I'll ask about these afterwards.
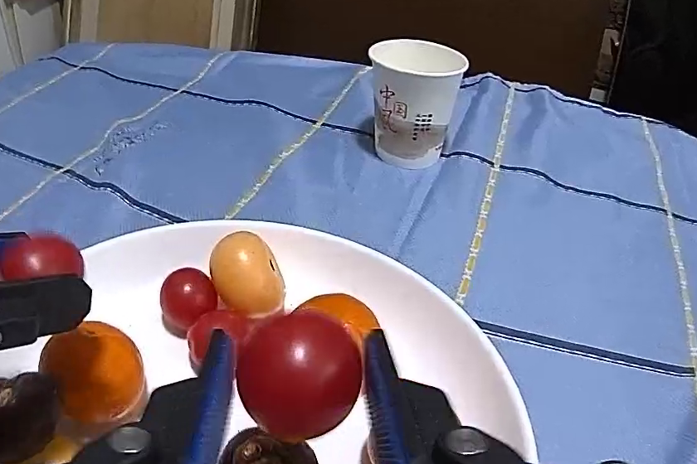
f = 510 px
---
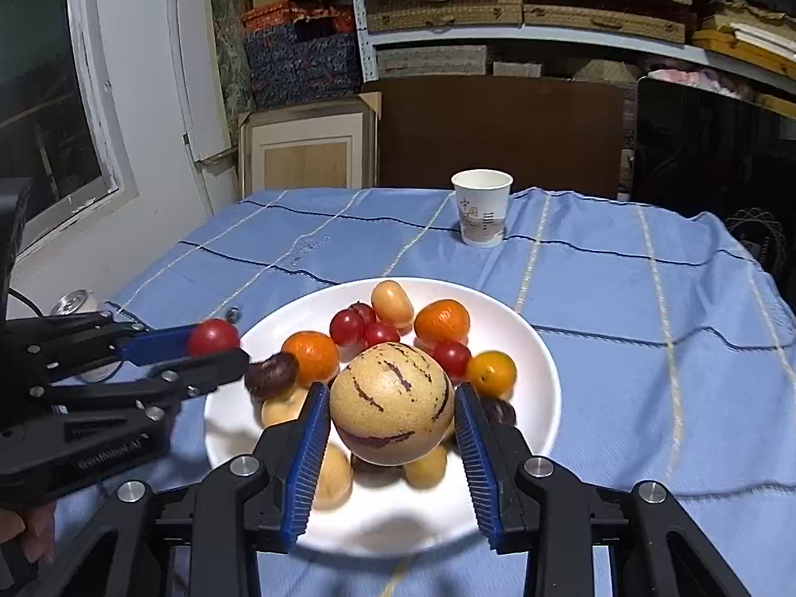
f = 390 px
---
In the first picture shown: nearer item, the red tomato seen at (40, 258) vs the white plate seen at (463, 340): The red tomato
